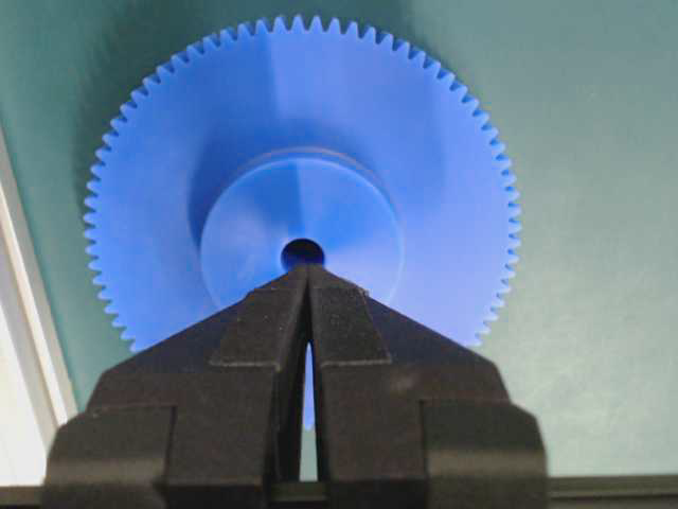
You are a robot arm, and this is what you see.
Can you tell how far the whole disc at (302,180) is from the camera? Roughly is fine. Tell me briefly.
In camera coordinates, the whole disc at (302,180) has a depth of 18 cm.

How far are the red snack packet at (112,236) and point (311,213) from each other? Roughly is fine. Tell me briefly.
I can't see the red snack packet here.

